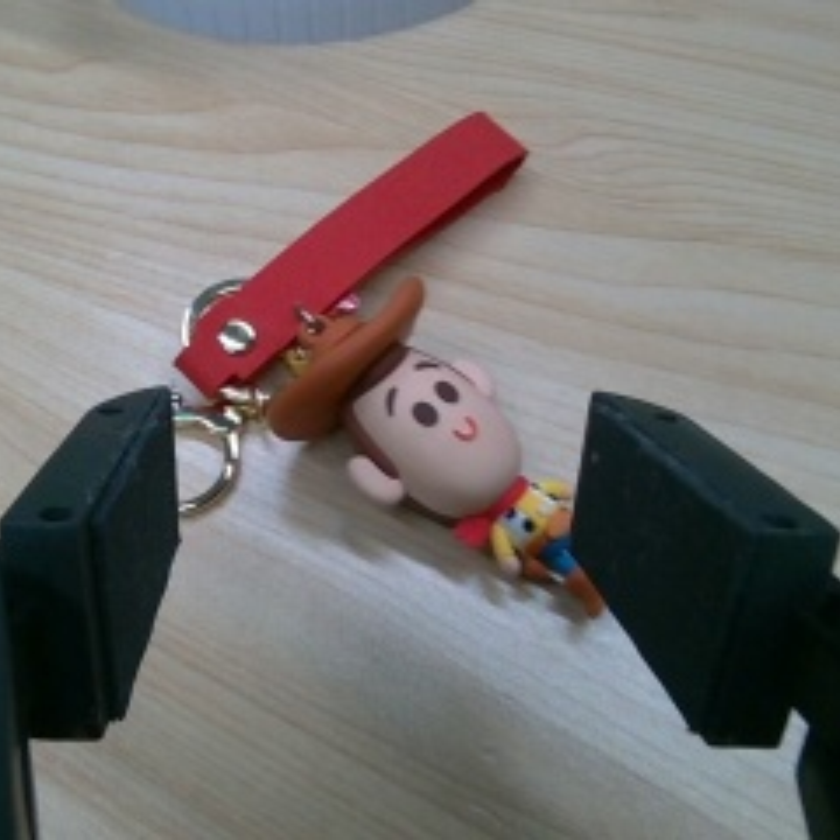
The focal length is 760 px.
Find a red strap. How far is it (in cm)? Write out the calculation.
Position in the image: (460, 166)
Edges: (323, 222), (364, 275)
Span in pixels = √((364 - 323)² + (275 - 222)²) = 67 px
Actual span ≈ 1.5 cm
Depth = focal length × actual span / span in pixels = 760 × 1.5 / 67 = 17.0 cm
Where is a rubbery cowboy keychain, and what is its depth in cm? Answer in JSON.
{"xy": [414, 407], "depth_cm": 13.7}
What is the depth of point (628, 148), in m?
0.208
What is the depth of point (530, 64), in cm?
22.9
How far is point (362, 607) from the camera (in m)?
0.143
